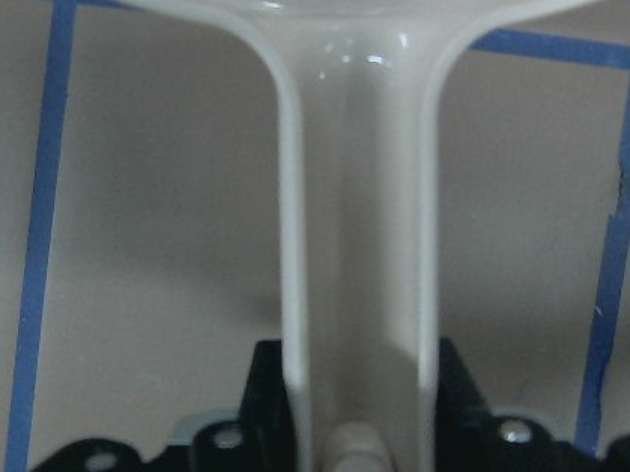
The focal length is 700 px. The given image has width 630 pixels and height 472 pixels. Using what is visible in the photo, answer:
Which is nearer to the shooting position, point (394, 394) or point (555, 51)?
point (394, 394)

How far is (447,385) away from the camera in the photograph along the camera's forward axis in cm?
13.2

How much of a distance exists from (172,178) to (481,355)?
15.3 cm

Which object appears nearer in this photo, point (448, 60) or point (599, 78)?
point (448, 60)

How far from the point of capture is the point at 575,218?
0.978ft

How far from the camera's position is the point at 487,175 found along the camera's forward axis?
0.973 feet

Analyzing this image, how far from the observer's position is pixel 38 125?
0.990ft

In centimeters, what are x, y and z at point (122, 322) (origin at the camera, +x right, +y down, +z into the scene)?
(-8.3, 3.7, 30.0)

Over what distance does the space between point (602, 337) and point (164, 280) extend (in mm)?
188

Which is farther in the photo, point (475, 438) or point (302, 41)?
point (302, 41)

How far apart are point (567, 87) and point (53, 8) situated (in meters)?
0.22

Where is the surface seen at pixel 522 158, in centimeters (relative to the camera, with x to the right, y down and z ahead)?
(8.8, -3.3, 29.7)

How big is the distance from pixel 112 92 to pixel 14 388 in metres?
0.14

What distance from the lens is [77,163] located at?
301 millimetres

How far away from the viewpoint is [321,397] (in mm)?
144

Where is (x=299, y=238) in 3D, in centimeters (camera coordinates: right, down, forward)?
(-0.3, 0.0, 14.1)

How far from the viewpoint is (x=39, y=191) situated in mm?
300

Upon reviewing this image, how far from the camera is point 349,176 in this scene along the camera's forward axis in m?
0.15

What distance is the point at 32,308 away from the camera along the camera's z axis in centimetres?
30.0

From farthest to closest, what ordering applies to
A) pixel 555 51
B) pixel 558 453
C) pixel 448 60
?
1. pixel 555 51
2. pixel 448 60
3. pixel 558 453

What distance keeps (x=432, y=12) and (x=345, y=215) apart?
48 mm

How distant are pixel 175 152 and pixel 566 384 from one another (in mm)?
194

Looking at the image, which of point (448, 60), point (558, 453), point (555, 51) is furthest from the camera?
point (555, 51)
